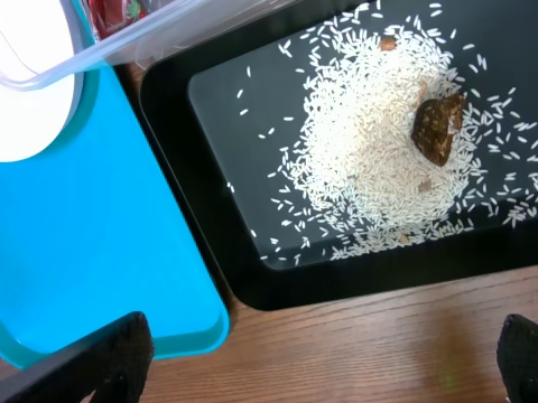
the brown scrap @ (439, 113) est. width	2.7 centimeters
